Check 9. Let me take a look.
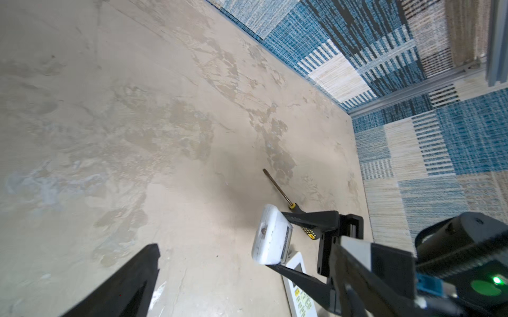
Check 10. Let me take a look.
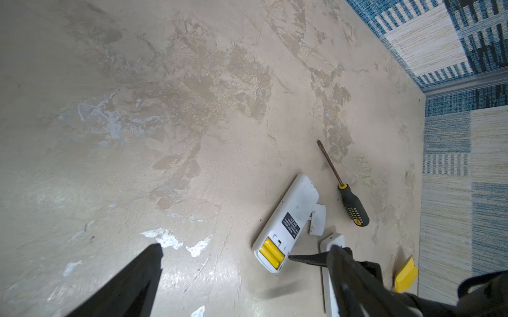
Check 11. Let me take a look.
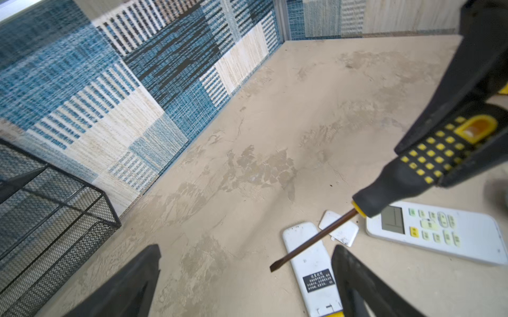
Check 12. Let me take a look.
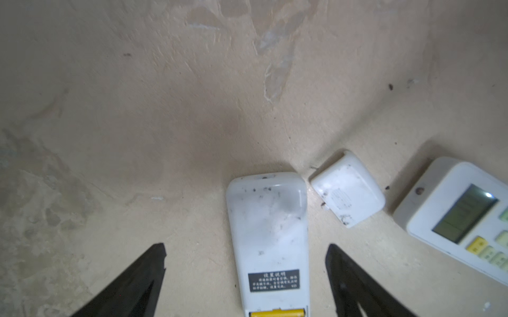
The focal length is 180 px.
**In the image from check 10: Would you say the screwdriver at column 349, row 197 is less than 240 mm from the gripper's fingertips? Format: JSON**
{"result": false}

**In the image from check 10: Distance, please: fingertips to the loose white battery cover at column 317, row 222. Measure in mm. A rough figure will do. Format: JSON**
{"result_mm": 252}

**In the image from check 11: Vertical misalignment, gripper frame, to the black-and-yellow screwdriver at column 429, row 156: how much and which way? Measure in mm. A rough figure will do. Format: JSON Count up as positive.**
{"up_mm": 37}

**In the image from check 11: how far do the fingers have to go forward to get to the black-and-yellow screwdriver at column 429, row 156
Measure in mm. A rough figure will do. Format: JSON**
{"result_mm": 33}

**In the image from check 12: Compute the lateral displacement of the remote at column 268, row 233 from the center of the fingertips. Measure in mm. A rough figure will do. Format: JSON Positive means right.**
{"right_mm": 18}

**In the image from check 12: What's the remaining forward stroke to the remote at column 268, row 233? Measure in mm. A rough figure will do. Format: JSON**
{"result_mm": 24}

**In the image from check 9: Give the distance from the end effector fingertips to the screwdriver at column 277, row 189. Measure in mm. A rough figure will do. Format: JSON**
{"result_mm": 286}

